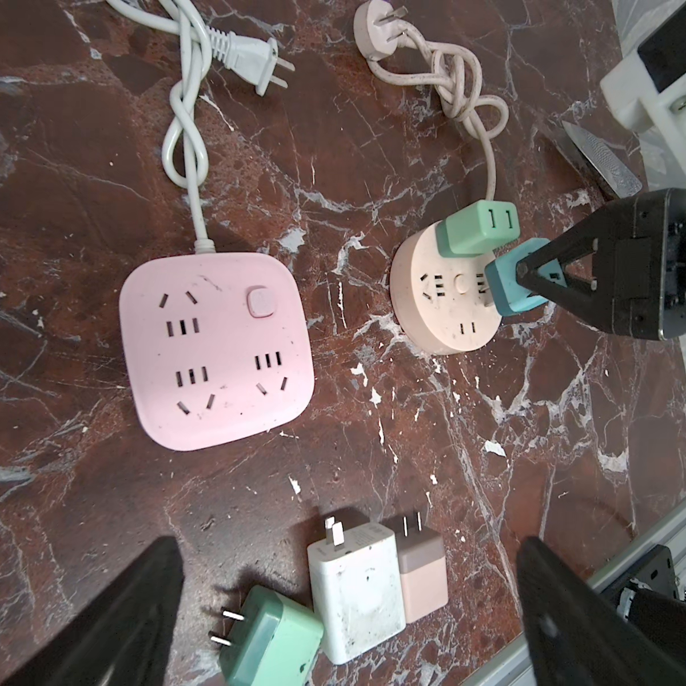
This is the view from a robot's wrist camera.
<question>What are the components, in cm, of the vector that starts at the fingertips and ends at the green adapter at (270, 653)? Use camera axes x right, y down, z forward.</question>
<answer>[-4.5, 10.9, 11.7]</answer>
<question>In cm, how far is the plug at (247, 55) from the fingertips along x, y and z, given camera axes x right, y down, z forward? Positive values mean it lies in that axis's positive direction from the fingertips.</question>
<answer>[-6.7, -22.1, 15.1]</answer>
